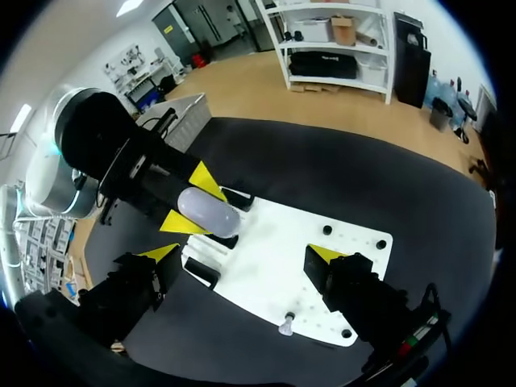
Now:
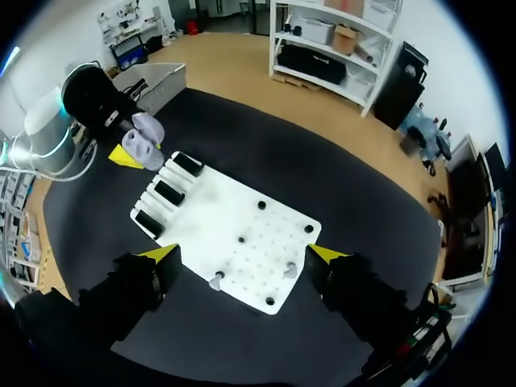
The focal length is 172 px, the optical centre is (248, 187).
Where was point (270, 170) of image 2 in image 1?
[326, 187]
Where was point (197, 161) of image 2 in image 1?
[245, 194]
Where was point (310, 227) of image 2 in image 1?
[383, 242]
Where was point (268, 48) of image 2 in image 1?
[277, 62]
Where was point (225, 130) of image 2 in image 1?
[266, 153]
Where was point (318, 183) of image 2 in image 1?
[378, 190]
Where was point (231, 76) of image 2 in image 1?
[252, 98]
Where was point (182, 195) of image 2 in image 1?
[235, 235]
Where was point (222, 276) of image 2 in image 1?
[292, 317]
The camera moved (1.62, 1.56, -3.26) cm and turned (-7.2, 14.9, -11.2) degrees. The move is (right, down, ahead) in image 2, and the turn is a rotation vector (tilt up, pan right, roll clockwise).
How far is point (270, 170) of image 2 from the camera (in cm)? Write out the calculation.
In image 1: (326, 187)
Lens distortion: too large to triangulate
Depth by eye ≈ 29.6 cm
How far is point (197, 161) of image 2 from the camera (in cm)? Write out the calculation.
In image 1: (245, 194)
Lens distortion: small
With the camera's turn undone = (245, 194) rotated by (7.2, -14.9, 11.2) degrees = (200, 167)
Parallax in y = 167 - 161 = 6 px, too small to triangulate
Depth by eye ≈ 30.3 cm
